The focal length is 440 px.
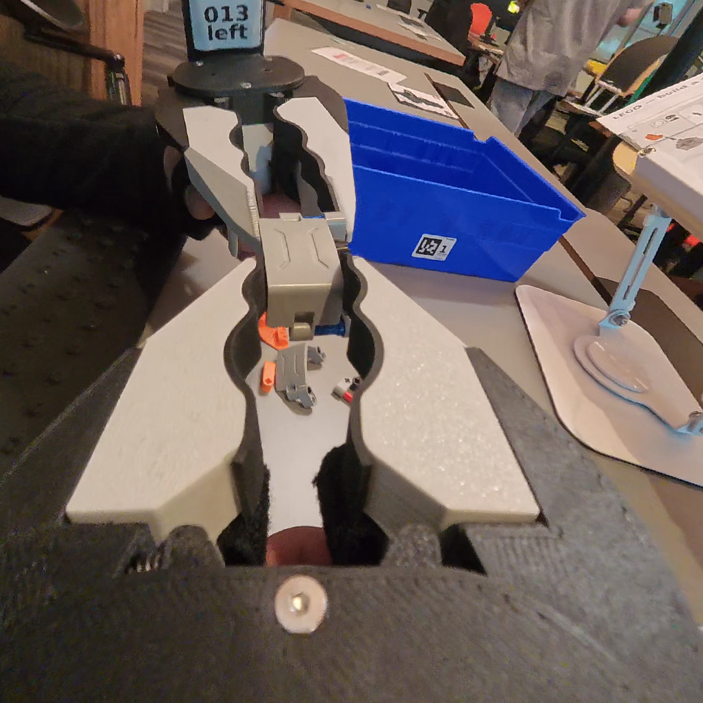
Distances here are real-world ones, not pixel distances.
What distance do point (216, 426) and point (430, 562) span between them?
0.039 meters

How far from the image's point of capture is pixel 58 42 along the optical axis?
47.2cm

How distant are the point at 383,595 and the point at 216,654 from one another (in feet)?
0.062

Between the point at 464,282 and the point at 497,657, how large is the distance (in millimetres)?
476

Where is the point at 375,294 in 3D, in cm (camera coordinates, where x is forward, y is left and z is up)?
(11.1, -0.5, 1.5)

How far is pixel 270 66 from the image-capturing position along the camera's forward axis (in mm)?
227

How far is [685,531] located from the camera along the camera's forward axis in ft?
1.158

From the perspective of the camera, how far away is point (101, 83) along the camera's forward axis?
56.6 centimetres

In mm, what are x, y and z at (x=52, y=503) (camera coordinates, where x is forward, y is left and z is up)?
(62, 43, -22)

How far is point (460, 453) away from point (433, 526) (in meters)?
0.013

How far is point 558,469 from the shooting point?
2.97 inches

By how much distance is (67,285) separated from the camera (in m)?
0.276

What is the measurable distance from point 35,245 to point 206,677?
342mm

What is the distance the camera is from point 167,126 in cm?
18.4

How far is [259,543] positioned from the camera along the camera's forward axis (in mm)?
234

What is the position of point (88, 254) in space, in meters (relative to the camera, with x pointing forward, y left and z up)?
(0.303, 0.197, 0.074)

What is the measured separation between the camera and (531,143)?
2532mm
